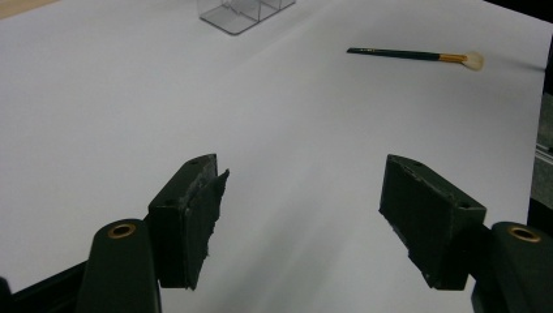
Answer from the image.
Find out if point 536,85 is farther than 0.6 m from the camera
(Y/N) N
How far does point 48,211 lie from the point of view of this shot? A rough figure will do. Approximately 0.18 m
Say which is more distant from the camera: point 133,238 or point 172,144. Point 172,144
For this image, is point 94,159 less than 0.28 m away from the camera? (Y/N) Y
